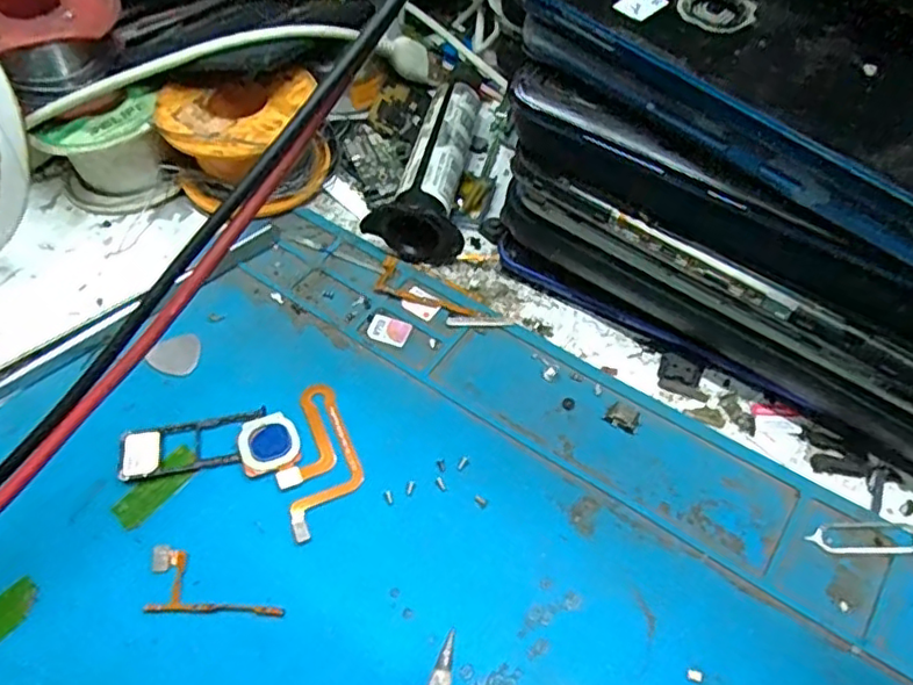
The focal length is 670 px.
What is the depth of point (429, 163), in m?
0.223
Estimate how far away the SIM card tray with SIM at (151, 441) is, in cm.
18.3
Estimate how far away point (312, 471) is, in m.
0.180
